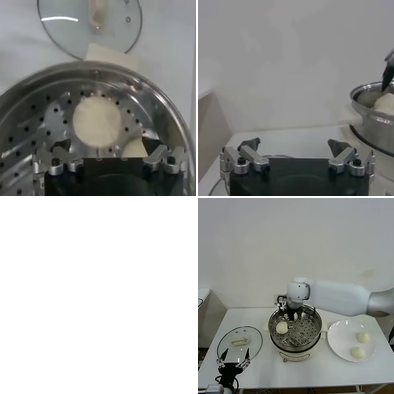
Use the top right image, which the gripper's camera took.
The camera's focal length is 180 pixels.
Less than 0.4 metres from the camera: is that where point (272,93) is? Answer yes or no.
No

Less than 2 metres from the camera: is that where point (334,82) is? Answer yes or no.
Yes

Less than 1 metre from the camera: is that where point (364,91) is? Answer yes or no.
Yes

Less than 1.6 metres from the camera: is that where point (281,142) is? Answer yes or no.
Yes

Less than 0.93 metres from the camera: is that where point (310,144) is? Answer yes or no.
Yes

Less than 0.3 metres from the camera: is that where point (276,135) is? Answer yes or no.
No

